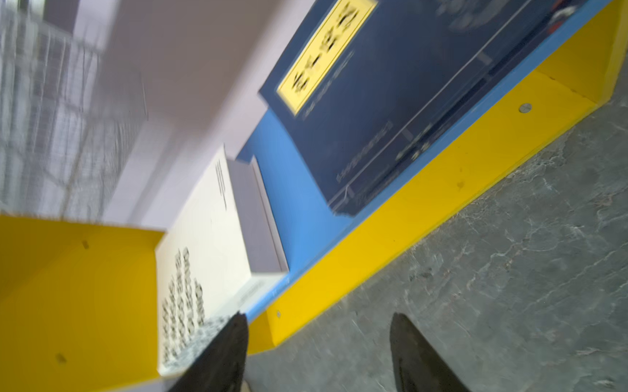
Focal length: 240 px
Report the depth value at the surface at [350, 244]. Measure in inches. about 13.6 inches
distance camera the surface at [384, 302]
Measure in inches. about 12.1 inches
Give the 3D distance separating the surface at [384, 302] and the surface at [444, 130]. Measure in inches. about 9.0 inches
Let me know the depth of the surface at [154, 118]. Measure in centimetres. about 45.2 centimetres
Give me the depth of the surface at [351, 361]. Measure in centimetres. about 32.6 centimetres
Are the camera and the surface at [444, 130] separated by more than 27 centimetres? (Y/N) N
